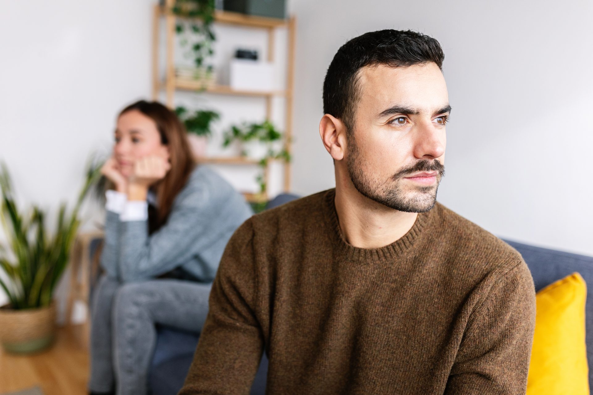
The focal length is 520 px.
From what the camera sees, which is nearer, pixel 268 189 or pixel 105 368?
pixel 105 368

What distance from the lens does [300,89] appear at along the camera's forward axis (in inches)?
133

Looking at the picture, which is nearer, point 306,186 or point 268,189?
point 306,186

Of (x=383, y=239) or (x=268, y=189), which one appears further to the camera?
(x=268, y=189)

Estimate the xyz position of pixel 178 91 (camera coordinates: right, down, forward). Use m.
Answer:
(-0.72, -0.65, 3.22)

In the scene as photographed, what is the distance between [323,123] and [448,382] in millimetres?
545

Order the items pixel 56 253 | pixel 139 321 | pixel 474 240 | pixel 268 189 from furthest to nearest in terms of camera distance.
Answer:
pixel 268 189, pixel 56 253, pixel 139 321, pixel 474 240

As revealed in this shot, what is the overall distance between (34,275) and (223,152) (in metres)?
1.33

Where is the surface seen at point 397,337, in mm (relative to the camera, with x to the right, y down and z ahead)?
(191, 264, 989)

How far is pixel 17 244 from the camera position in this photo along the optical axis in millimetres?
2559

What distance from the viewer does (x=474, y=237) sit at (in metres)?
0.98

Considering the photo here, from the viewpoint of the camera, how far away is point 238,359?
1.12 m

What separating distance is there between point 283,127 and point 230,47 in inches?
24.3

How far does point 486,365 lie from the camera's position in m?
0.88

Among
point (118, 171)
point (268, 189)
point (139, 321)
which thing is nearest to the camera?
point (139, 321)

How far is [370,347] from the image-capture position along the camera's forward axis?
1.00 m

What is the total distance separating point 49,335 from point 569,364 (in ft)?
8.02

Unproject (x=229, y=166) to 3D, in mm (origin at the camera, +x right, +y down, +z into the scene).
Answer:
(-444, -203, 3459)

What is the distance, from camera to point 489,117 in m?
1.58

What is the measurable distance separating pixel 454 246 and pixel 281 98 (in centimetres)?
268

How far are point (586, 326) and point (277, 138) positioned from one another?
2.34m

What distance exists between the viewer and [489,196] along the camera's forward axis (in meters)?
1.64

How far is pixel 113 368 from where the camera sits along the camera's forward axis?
6.34ft
